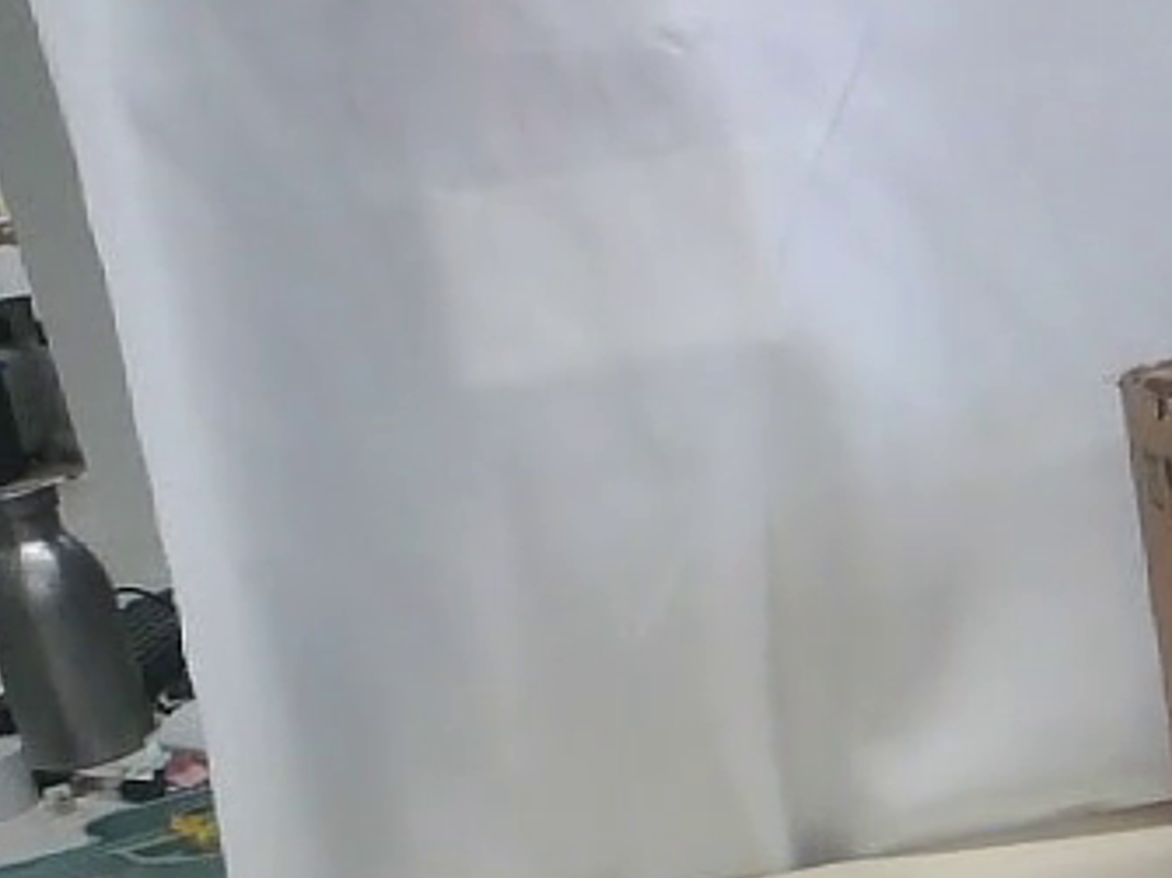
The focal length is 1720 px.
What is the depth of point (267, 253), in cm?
60.5
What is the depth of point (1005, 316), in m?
0.643
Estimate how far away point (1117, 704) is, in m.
0.691
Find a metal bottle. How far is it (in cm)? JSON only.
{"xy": [71, 683], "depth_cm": 100.1}
